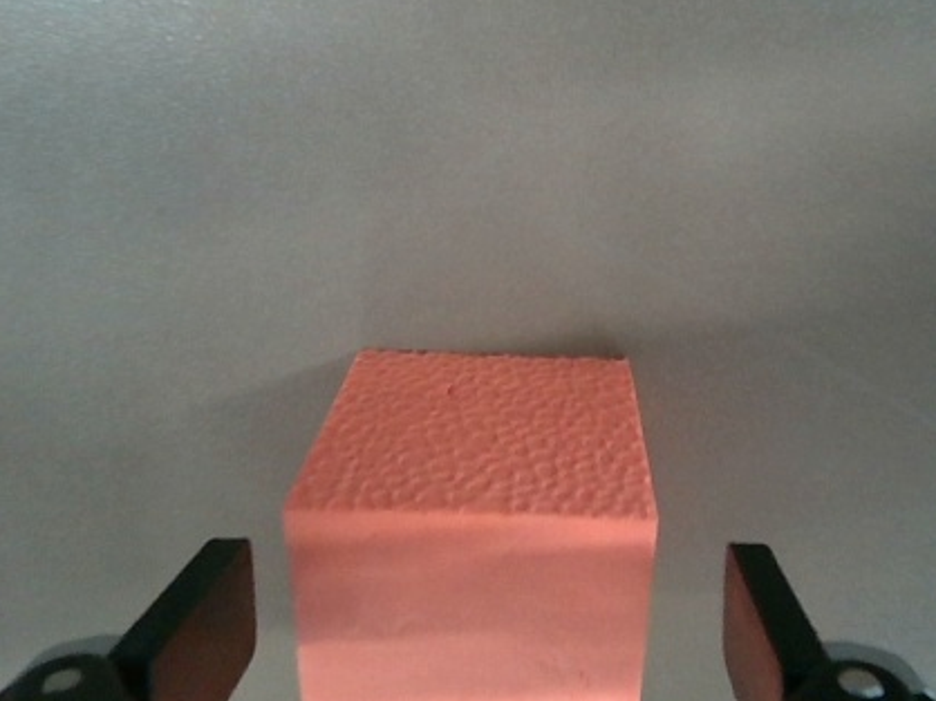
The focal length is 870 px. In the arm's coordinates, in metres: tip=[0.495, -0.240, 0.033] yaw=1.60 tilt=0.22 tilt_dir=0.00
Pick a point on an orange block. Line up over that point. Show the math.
Orange block: pixel (473, 583)
Where the gripper would land: (487, 597)
Error right in the image ≈ 0.000 m
Error up in the image ≈ 0.019 m
Image right, in the arm's axes = (cos(yaw), sin(yaw)) = (cos(1.60), sin(1.60)) = (-0.029, 1.000)
Image up, in the arm's axes = (-sin(yaw), cos(yaw)) = (-1.000, -0.029)
Move = error right · image right + error up · image up = 0.000 · (-0.029, 1.000) + 0.019 · (-1.000, -0.029) = (-0.019, -0.001) m
New position = tip + move = (0.495, -0.240) + (-0.019, -0.001) = (0.476, -0.241) m
Distance to move = √((-0.019)² + (-0.001)²) = 0.019 m
Already lined up (within 0.02 m)? 0.019 < 0.02, so yes
